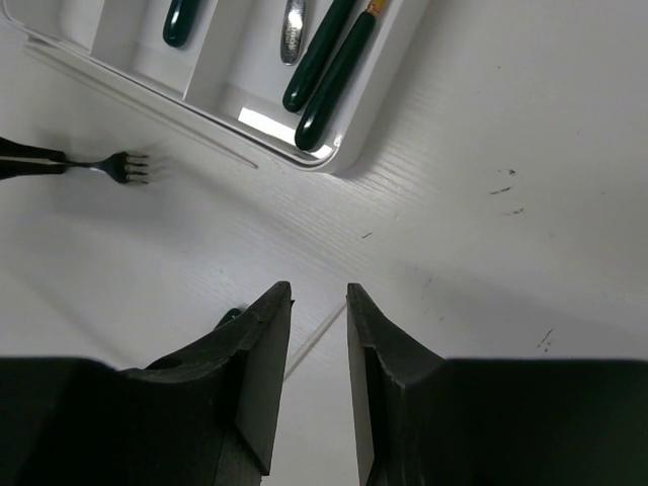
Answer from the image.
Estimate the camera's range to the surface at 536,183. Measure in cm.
Its depth is about 21.0 centimetres.
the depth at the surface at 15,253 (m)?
Roughly 0.353 metres.
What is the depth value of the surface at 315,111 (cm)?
22.9 centimetres, roughly.
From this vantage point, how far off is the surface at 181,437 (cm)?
About 5.3 centimetres.
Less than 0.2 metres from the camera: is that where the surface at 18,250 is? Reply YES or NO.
NO.
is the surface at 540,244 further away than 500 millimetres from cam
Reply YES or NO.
NO.
